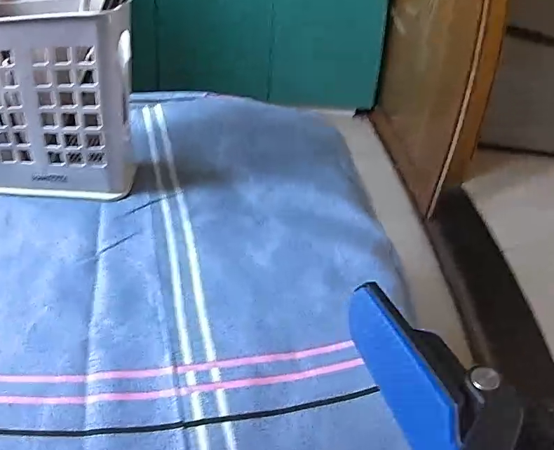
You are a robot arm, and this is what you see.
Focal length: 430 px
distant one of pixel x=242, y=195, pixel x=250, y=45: Pixel x=250, y=45.
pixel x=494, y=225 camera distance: 123 cm.
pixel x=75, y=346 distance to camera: 23 cm.
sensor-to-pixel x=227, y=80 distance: 153 cm.
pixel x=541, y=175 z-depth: 152 cm.
